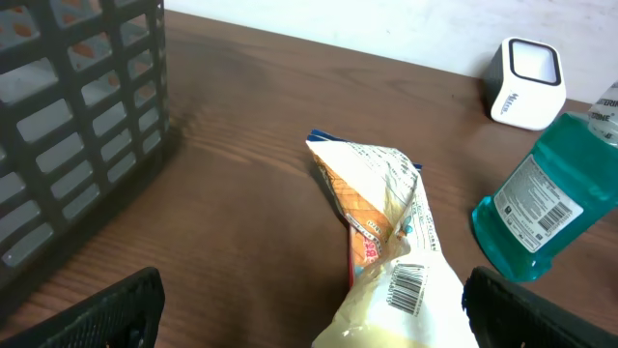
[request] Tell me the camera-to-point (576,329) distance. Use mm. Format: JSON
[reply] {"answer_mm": 61}
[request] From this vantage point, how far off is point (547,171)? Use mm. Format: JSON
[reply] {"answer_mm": 230}
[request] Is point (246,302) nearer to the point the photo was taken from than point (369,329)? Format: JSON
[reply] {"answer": false}
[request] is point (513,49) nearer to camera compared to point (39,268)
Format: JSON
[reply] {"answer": false}
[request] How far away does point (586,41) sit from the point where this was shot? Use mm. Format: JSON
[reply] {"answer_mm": 496}
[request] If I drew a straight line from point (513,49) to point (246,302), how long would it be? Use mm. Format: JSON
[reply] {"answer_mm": 492}
